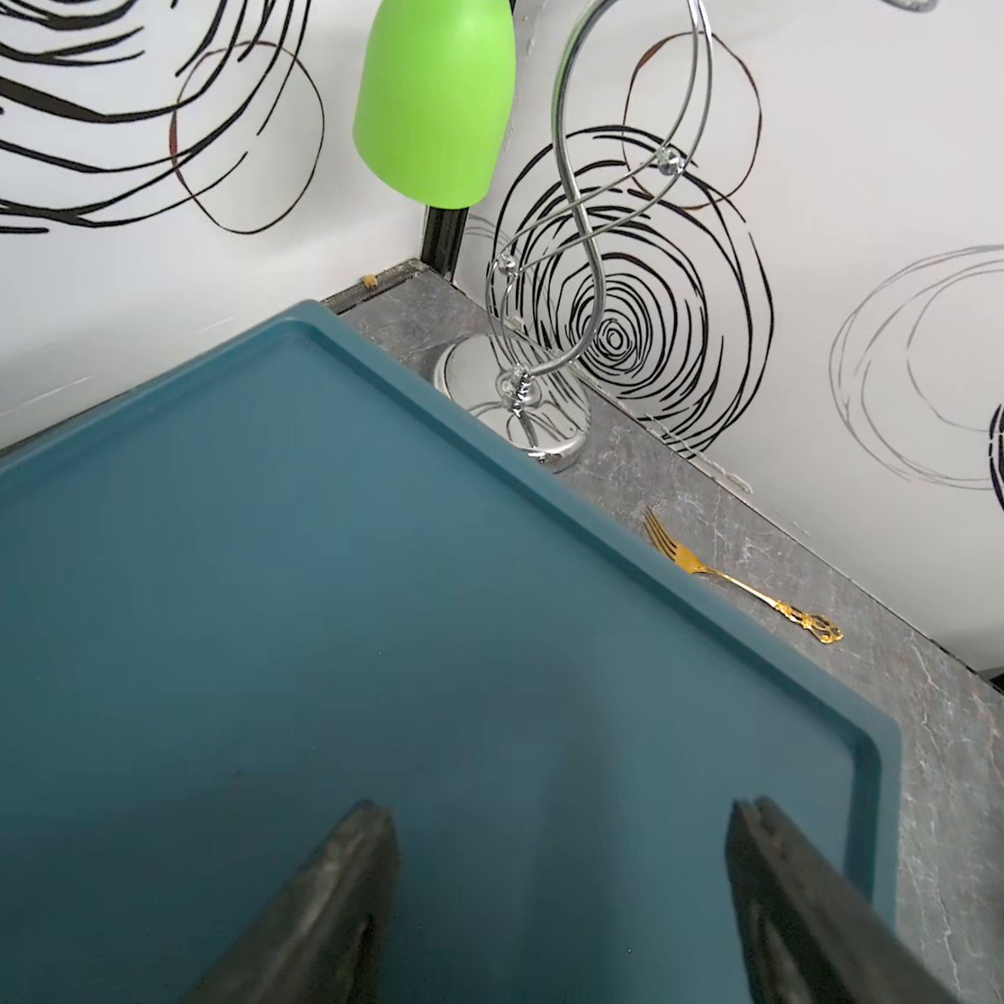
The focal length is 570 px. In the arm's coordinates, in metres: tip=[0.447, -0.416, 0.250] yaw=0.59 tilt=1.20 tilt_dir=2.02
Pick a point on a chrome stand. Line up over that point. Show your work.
Chrome stand: pixel (524, 397)
Spot straight below the gripper: (526, 848)
Gap right in the picture ≈ 0.045 m
Gap up in the picture ≈ 0.360 m
Picture right, in the arm's axes = (cos(yaw), sin(yaw)) = (cos(0.59), sin(0.59)) = (0.831, 0.556)
Picture up, in the arm's axes = (-sin(yaw), cos(yaw)) = (-0.556, 0.831)
Move = gap right · picture right + gap up · picture up = 0.045 · (0.831, 0.556) + 0.360 · (-0.556, 0.831) = (-0.163, 0.324) m
New position = tip + move = (0.447, -0.416) + (-0.163, 0.324) = (0.284, -0.092) m
Distance to move = √((-0.163)² + 0.324²) = 0.363 m
Lined up before the move (within 0.02 m)? 0.363 ≥ 0.02, so no
